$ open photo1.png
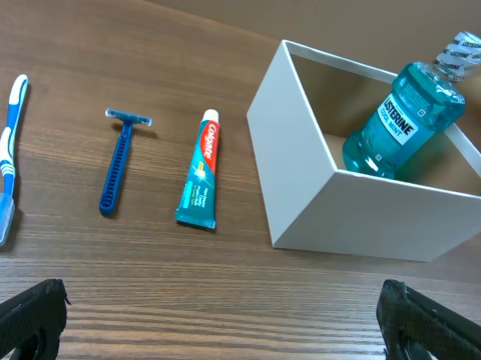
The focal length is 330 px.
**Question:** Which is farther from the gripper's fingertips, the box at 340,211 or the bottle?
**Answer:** bottle

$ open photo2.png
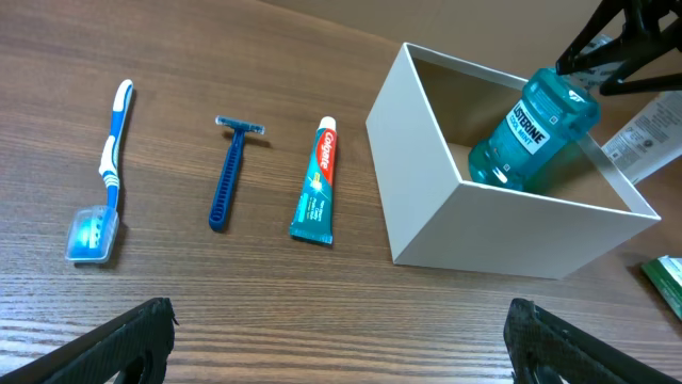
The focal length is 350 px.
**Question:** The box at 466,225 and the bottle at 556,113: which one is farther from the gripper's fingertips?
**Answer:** bottle

